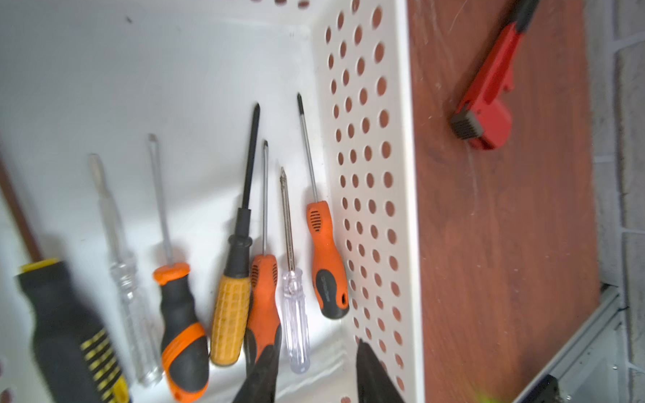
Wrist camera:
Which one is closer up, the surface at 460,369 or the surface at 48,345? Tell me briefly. Closer: the surface at 48,345
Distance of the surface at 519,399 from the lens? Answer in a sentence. The surface at 519,399 sits about 323 millimetres away.
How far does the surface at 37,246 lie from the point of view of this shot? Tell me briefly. Around 126 millimetres.
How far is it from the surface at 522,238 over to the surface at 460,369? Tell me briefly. 165 millimetres
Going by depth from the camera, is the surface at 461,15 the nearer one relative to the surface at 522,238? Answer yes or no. yes
